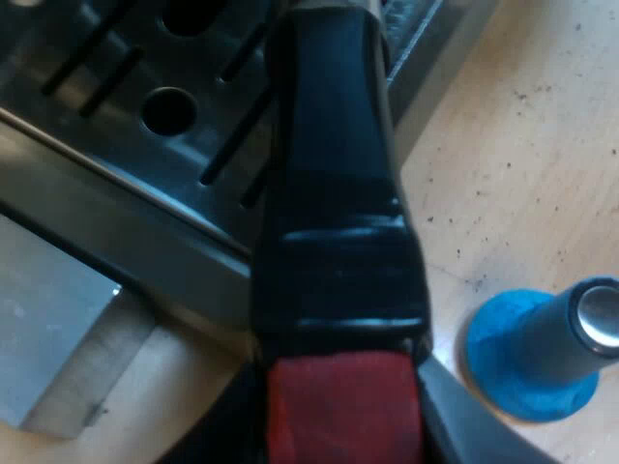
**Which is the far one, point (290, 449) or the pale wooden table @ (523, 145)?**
The pale wooden table @ (523, 145) is the more distant one.

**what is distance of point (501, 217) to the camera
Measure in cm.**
That's 25.2 cm.

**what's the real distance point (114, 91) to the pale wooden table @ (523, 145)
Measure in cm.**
Close to 17.4 cm.

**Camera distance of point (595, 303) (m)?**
0.168 m or so.

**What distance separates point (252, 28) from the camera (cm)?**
About 21.1 cm.

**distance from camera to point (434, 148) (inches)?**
About 10.4 in.

